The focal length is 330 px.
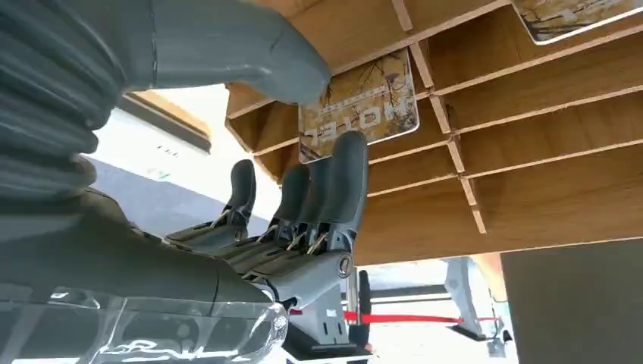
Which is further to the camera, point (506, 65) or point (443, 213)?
point (443, 213)

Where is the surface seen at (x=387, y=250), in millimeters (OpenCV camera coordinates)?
(45, 46, 226)

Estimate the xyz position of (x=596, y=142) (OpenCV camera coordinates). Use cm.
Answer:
(11.9, -1.8, 14.1)

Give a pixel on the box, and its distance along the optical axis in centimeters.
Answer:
(531, 151), 15.4 centimeters

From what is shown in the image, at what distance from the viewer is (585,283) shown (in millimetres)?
231

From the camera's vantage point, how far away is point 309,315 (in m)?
1.375

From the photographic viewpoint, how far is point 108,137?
0.923 feet

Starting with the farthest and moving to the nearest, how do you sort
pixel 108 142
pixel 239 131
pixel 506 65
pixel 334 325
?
pixel 334 325
pixel 108 142
pixel 239 131
pixel 506 65

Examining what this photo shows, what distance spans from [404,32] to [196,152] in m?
0.246

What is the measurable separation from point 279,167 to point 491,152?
0.117 metres

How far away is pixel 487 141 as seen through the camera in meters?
0.168

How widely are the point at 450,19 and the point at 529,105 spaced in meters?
0.053

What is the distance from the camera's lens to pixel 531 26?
9.2 cm

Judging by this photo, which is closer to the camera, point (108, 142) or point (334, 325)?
point (108, 142)

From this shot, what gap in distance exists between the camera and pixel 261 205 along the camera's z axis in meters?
0.521

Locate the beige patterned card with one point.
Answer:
(360, 104)

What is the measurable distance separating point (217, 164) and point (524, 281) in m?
0.328

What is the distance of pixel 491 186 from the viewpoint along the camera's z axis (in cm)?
20.8

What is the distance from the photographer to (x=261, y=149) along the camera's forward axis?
0.601ft
